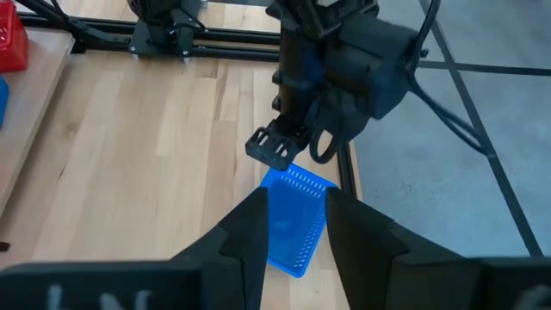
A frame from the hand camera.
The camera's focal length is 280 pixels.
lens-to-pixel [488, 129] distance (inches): 65.2
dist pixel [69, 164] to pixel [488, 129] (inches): 80.5
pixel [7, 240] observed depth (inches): 15.9
